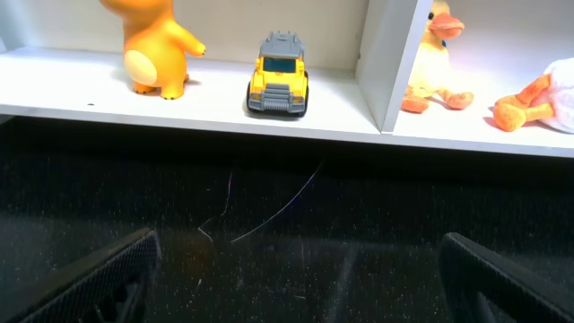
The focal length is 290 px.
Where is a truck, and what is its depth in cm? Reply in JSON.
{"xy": [278, 89], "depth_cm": 27.9}
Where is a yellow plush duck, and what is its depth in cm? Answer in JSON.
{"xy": [429, 79], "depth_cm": 33.1}
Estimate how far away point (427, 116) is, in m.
0.333
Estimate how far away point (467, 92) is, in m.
0.336
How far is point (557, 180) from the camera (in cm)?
40.7
